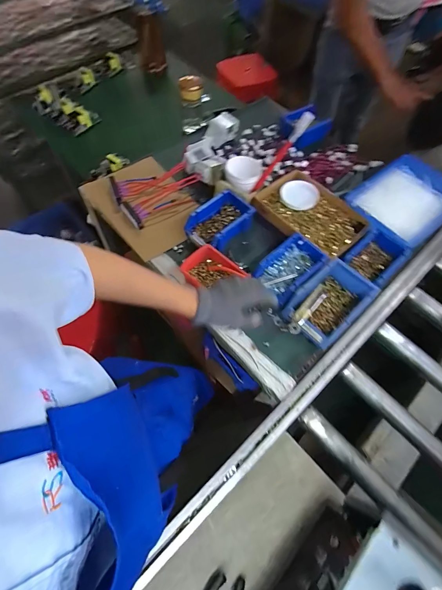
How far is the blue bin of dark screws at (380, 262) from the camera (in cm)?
71.4
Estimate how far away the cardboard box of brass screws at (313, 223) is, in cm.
78.3
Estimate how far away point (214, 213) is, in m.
0.72
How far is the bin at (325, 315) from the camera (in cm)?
64.8
